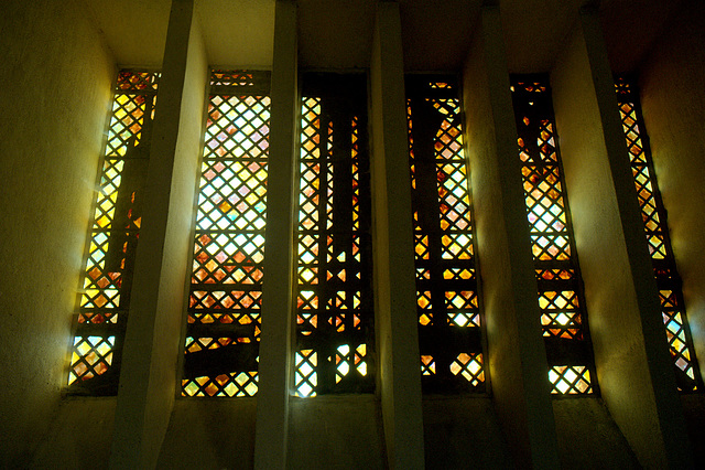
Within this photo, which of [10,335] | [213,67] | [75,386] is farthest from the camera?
[213,67]

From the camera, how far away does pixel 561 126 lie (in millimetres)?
3244

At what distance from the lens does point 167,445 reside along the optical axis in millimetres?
2393

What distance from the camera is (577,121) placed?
9.86 feet

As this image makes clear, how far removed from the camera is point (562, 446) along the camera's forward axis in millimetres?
2506

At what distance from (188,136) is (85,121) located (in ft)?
2.26

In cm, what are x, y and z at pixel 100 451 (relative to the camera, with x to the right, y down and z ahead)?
(-121, 104, 236)

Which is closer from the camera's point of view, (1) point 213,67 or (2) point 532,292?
(2) point 532,292

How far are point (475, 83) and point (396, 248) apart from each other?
1.33 meters

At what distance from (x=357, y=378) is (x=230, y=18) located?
87.9 inches

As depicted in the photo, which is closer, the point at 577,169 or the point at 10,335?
the point at 10,335

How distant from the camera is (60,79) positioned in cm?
265

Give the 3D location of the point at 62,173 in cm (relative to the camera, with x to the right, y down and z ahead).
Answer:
(-157, -33, 266)

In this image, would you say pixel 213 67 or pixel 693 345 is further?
pixel 213 67

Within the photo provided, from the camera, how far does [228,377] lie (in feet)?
8.93

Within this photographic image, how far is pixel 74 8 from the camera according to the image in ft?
9.17

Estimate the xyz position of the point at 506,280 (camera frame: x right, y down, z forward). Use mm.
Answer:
(780, 232, 2500)

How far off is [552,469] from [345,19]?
8.57ft

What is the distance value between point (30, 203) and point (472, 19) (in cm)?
261

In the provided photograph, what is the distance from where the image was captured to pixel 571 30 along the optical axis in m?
3.04

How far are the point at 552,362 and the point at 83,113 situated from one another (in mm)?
3096

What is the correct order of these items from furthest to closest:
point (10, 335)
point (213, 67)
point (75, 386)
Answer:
point (213, 67) > point (75, 386) > point (10, 335)

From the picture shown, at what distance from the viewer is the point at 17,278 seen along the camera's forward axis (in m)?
2.27
